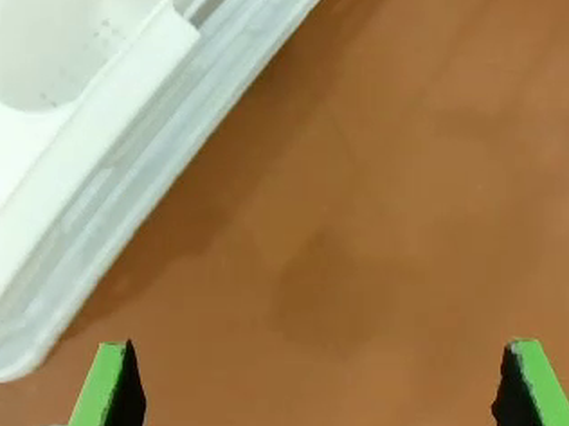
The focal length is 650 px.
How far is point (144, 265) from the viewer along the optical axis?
0.310m

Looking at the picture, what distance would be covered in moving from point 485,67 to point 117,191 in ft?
0.650

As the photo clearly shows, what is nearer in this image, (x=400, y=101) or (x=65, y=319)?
(x=65, y=319)

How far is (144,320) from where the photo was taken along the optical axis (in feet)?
1.009

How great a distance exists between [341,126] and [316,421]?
14.6 centimetres

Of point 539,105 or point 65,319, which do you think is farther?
point 539,105

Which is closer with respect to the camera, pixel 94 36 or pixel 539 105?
pixel 94 36

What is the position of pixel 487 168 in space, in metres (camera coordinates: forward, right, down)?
(0.325, 0.104, -0.023)

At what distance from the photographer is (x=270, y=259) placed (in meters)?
0.314

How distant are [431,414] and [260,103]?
0.178 meters

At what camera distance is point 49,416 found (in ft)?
0.984

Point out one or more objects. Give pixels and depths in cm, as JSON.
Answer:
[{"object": "table", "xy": [523, 99], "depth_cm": 32.9}]

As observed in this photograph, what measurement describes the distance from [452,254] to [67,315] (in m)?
0.188

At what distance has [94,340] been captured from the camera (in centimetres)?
30.5

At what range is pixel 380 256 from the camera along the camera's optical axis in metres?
0.317

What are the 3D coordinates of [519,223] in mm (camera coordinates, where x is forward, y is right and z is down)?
(324, 121, 6)

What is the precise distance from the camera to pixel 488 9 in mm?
333

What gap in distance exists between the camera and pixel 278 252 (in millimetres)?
314
